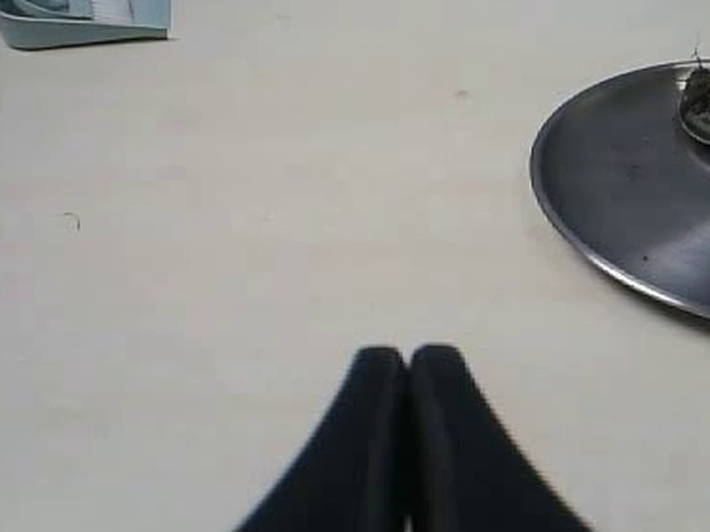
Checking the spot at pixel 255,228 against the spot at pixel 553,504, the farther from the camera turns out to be the spot at pixel 255,228.
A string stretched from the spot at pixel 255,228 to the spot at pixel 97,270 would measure 7.1 cm.
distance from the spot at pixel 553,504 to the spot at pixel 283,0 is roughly 58.2 cm
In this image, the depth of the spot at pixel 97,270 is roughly 42.0 cm.
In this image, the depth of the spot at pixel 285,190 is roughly 45.4 cm.
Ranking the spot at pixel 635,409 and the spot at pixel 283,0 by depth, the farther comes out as the spot at pixel 283,0.
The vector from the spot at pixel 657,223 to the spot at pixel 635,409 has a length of 10.5 cm.
